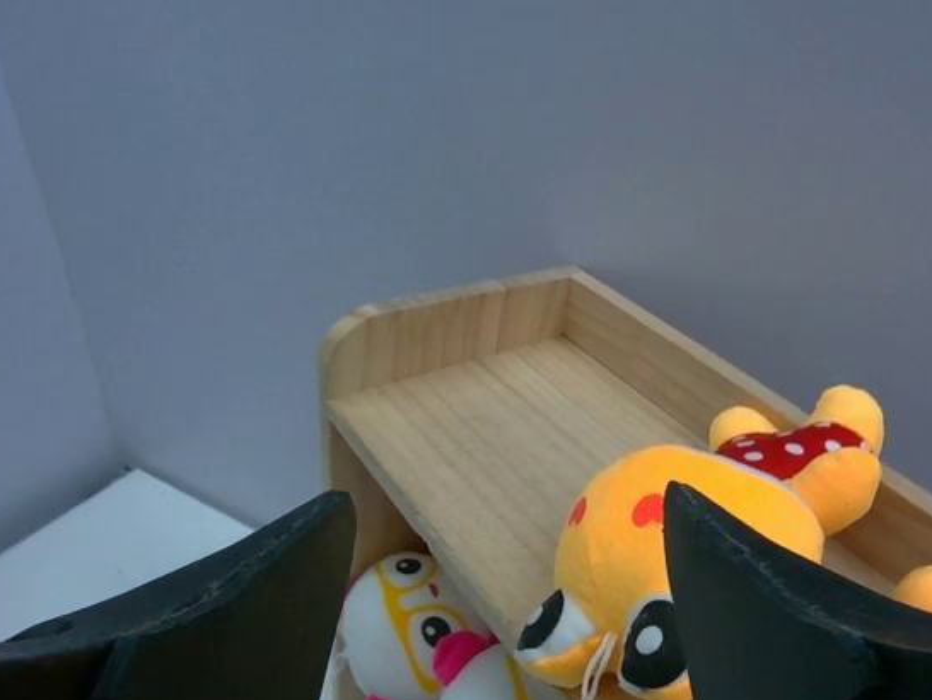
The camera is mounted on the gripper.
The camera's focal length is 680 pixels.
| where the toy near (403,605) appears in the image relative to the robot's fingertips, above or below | Below. |
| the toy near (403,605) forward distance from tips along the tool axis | 12 cm. |
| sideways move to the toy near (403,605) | Left by 8 cm. |
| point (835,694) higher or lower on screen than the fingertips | Lower. |
